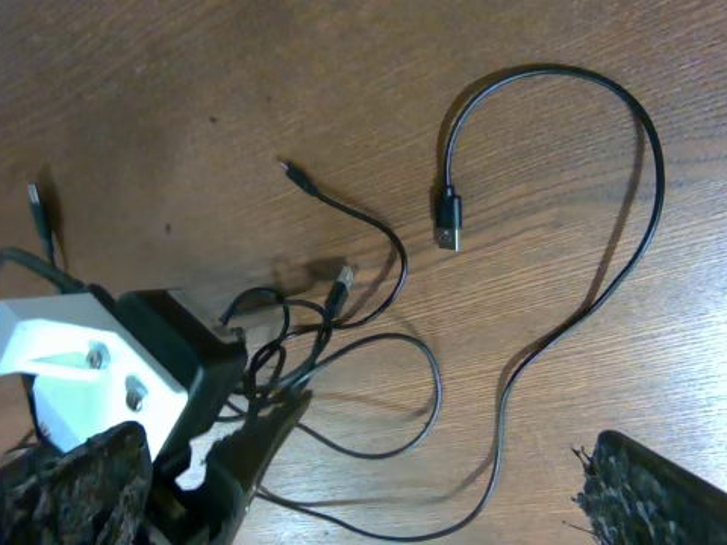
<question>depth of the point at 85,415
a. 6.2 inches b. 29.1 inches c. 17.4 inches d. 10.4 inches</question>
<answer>a.</answer>
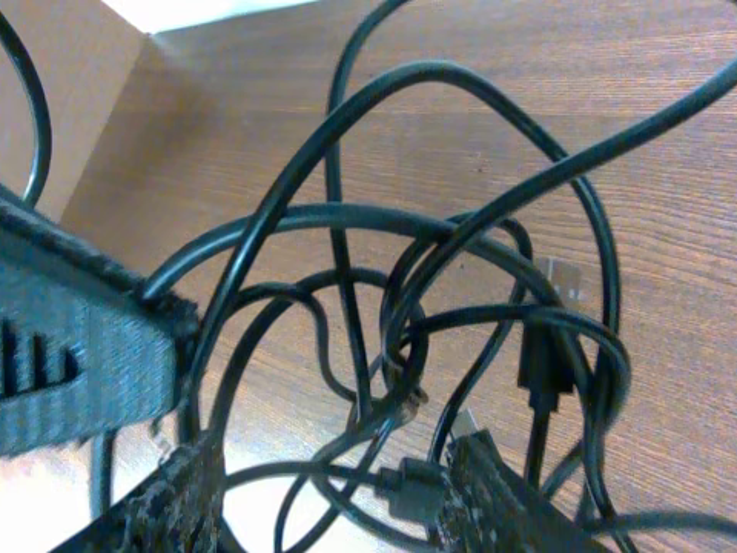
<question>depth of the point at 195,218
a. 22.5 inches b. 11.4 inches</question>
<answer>a.</answer>
